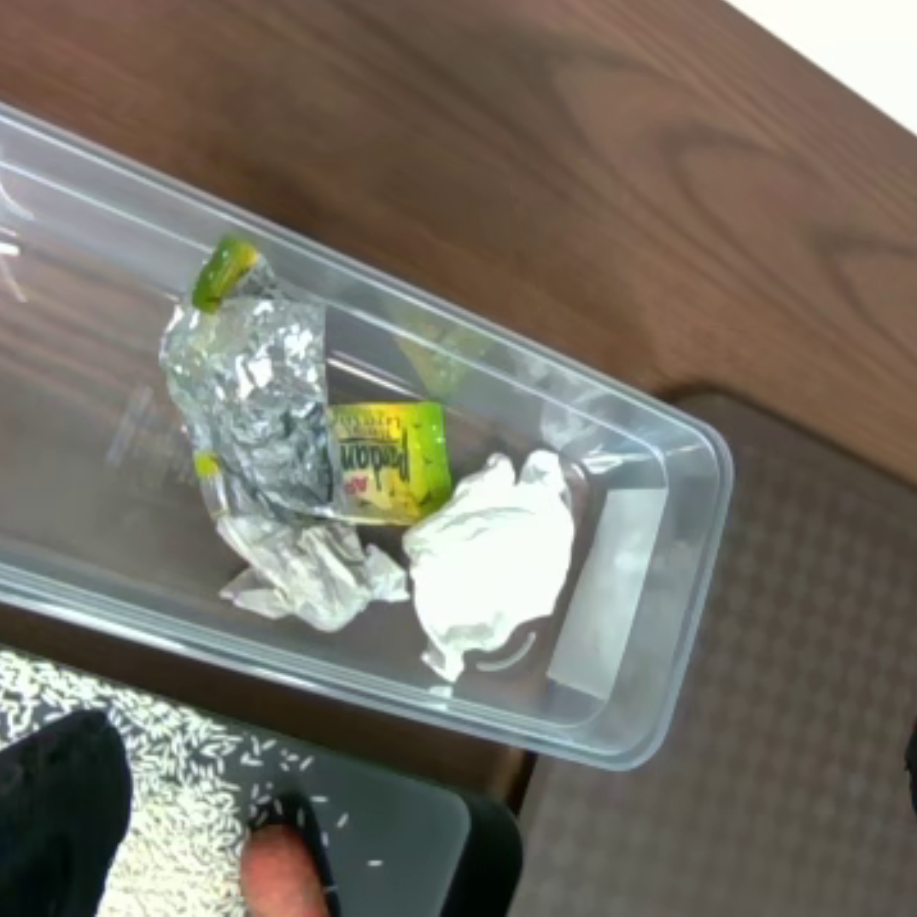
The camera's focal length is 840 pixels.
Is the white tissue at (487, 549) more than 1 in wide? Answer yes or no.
yes
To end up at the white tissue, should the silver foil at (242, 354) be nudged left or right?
right
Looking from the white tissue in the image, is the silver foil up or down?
up
